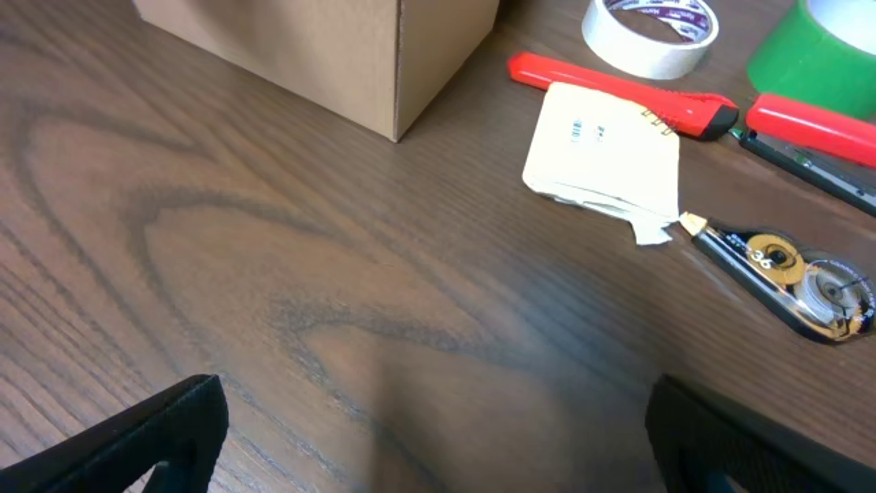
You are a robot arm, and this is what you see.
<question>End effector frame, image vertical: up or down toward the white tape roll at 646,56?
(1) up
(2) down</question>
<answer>(1)</answer>
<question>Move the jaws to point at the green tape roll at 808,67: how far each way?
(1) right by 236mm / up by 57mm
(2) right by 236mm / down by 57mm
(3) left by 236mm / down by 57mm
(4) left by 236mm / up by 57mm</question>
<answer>(1)</answer>
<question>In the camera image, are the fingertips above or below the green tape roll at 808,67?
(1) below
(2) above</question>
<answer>(1)</answer>
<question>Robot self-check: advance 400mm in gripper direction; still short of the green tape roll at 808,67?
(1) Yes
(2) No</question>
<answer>(2)</answer>
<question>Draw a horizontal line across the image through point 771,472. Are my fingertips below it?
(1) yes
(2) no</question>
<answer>(2)</answer>
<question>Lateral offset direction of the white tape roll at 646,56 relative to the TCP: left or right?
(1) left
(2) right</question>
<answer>(2)</answer>
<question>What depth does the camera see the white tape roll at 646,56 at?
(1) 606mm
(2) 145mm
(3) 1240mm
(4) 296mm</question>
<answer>(4)</answer>
